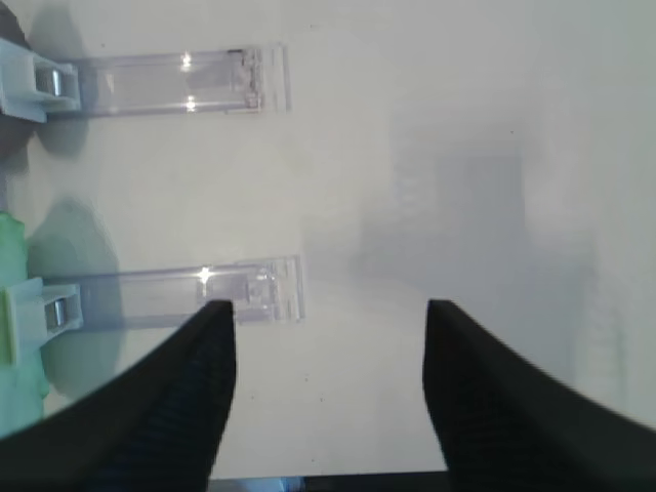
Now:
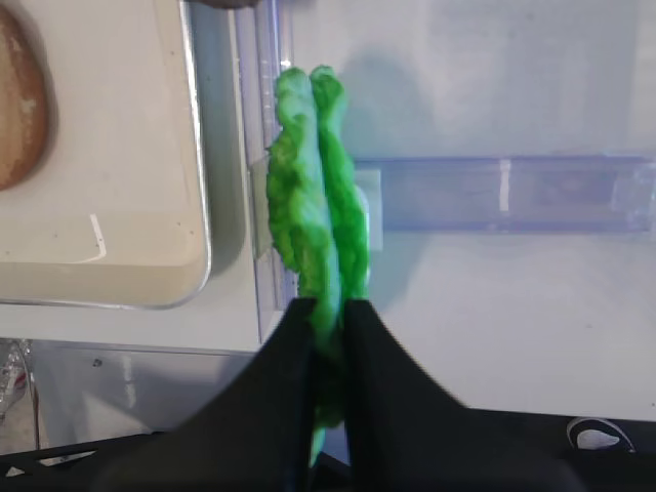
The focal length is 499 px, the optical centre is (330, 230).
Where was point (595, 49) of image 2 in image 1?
[216, 195]
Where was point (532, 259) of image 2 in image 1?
hidden
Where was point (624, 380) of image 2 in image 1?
[289, 443]
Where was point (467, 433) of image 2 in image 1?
on the gripper
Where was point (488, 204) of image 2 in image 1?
[162, 305]
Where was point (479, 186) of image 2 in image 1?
[154, 291]
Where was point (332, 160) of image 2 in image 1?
out of view
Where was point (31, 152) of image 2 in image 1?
out of view
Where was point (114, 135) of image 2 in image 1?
out of view
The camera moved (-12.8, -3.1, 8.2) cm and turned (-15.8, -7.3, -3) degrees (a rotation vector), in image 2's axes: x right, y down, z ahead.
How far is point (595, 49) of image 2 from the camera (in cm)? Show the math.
Same point in image 1: (216, 195)
Lens distortion: small
Corrected for the turn = (216, 195) rotated by (15.8, 7.3, 3) degrees = (283, 48)
Shift in x = 283 - 595 = -312 px
Pixels from centre = 283 - 330 = -47 px
Depth = (focal length * move right - pixels from centre * move ahead) / shift = (499 * (-12.8) - (-47) * 8.2) / (-312) = (-6387.2 - (-385.4)) / (-312) = -6001.8 / (-312) = 19.2 cm
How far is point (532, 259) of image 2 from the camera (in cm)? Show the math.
Same point in image 1: hidden, so can't triangulate
Estimated depth ~ 22.5 cm
